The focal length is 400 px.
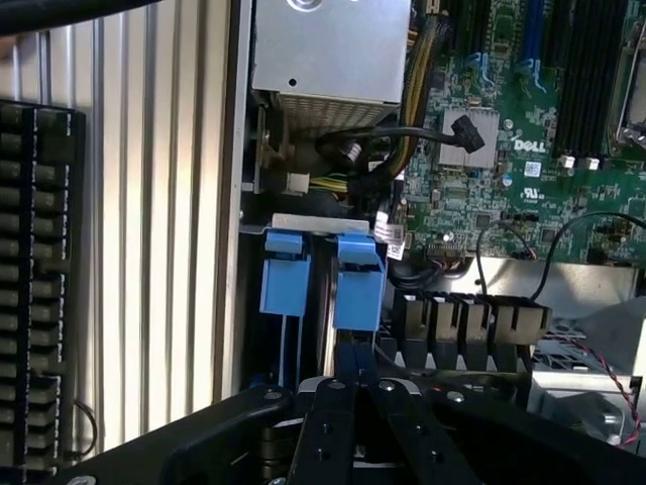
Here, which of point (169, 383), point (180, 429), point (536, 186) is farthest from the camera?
point (169, 383)

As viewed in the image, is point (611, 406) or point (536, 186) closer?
point (611, 406)

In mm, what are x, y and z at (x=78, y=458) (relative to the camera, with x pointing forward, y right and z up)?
(350, -218, -188)

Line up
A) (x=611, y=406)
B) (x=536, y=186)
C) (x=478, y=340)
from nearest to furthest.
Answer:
(x=611, y=406)
(x=478, y=340)
(x=536, y=186)

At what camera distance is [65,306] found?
0.318m

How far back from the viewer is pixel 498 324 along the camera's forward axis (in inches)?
10.32

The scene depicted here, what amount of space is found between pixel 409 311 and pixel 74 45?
32.4cm

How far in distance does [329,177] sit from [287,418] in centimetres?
17.3

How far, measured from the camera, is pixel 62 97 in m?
0.312

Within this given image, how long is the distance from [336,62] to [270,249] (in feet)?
0.275

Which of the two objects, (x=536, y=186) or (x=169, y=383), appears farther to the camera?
(x=169, y=383)

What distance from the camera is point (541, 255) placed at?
336mm

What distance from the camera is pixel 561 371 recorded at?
267 mm

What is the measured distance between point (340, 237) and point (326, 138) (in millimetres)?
87

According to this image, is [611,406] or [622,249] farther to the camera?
[622,249]

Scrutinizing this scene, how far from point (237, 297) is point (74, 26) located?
0.279 meters

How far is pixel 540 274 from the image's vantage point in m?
0.345

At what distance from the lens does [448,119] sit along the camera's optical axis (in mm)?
304

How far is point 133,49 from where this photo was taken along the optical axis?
310mm

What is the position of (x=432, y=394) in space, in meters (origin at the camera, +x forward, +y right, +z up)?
(0.106, 0.029, -0.039)

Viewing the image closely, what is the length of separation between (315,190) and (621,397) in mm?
252

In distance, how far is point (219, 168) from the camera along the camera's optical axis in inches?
12.94

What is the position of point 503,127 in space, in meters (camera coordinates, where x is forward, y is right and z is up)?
(0.318, 0.145, 0.096)
